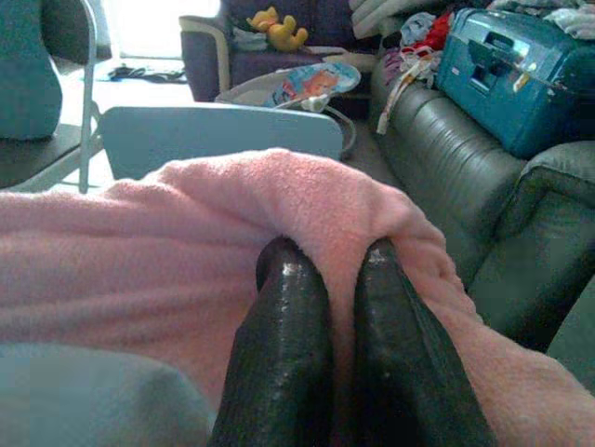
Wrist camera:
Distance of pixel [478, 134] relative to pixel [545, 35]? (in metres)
Approx. 0.253 m.
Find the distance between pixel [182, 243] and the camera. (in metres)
Approx. 0.102 m.
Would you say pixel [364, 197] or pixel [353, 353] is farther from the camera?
Pixel [364, 197].
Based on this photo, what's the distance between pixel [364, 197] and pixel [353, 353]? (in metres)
Approx. 0.036 m.
